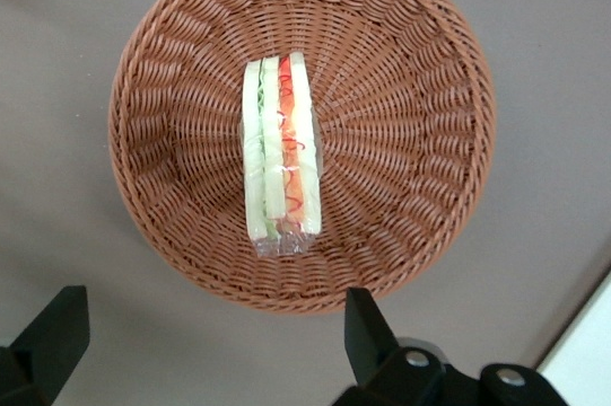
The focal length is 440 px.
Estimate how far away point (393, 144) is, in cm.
37.1
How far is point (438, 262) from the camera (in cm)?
40.6
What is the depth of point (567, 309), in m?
0.409
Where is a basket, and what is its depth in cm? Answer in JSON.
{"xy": [396, 25], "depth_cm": 34.4}
